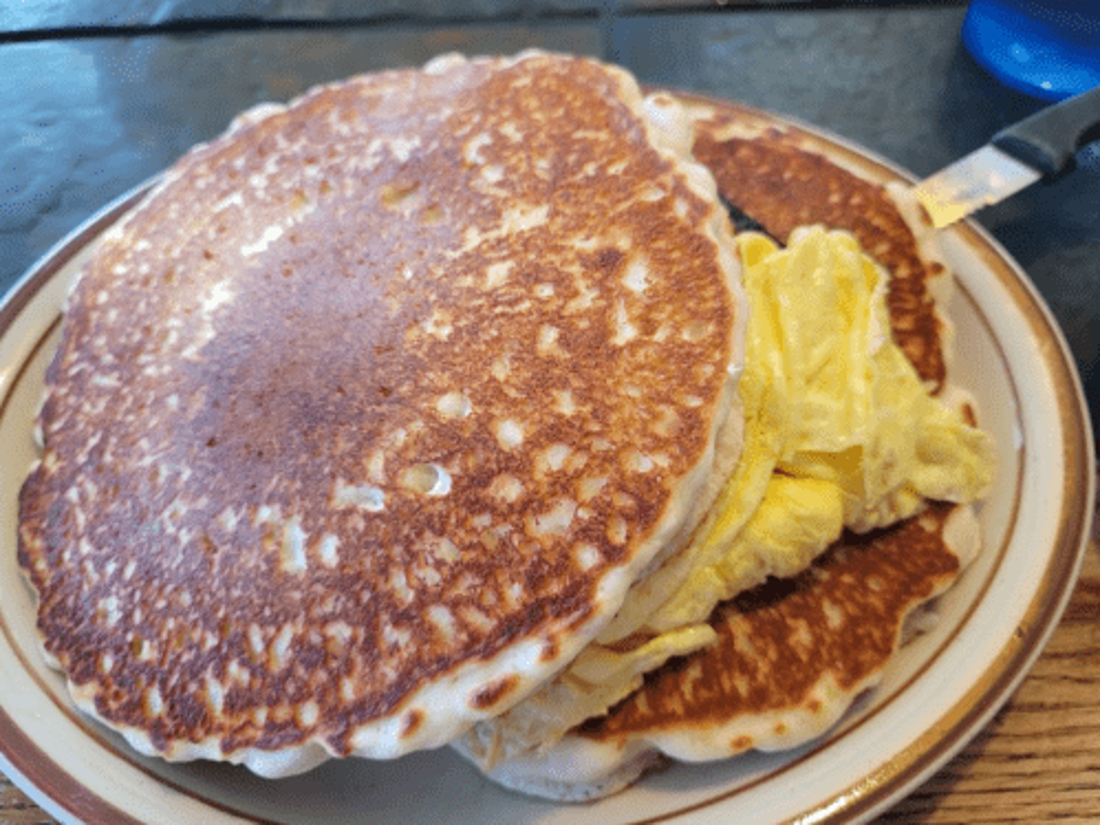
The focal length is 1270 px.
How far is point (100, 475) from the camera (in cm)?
35.6
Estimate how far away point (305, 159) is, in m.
0.401
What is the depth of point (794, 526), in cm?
33.6
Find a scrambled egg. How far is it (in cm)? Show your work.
Pixel: (788, 466)
Endpoints: (505, 753), (885, 272)
Size in pixels = √((885 - 505)² + (753 - 272)²) = 613 px
True size ≈ 16.8 cm
Distance from the camera = focal length × true size / size in pixels = 1270 × 16.8 / 613 = 34.8 cm
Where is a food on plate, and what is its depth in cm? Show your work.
Pixel: (497, 437)
Endpoints: (27, 484), (966, 398)
Size in pixels = √((966 - 27)² + (484 - 398)²) = 943 px
True size ≈ 25.2 cm
Distance from the camera = focal length × true size / size in pixels = 1270 × 25.2 / 943 = 33.9 cm
